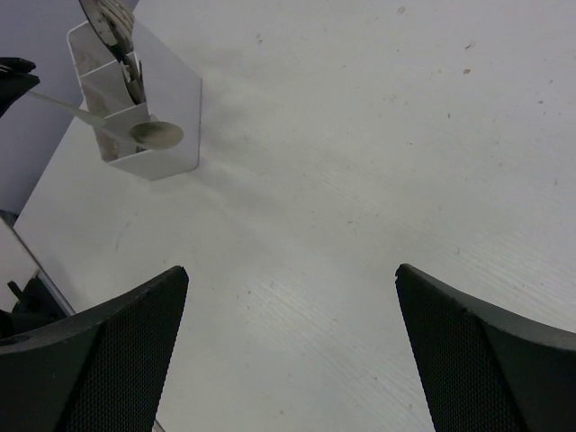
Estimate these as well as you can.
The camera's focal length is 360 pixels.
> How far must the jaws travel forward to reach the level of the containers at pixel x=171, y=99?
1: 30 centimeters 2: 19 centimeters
1
